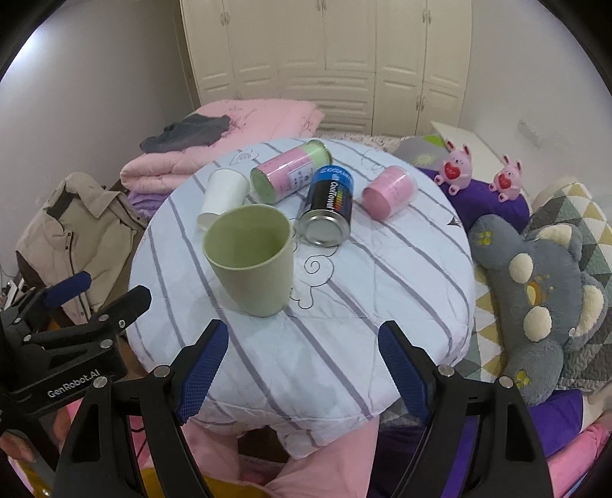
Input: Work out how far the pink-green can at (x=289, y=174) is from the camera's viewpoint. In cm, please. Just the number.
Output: 34.0
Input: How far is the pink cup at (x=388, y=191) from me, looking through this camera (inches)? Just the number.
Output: 11.8
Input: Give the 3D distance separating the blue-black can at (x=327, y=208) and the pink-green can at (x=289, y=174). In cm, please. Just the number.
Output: 11.4
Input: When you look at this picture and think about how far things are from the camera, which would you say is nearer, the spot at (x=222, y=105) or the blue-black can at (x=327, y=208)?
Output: blue-black can at (x=327, y=208)
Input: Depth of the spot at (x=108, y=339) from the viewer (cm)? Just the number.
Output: 7.9
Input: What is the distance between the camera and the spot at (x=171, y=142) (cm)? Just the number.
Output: 91.5
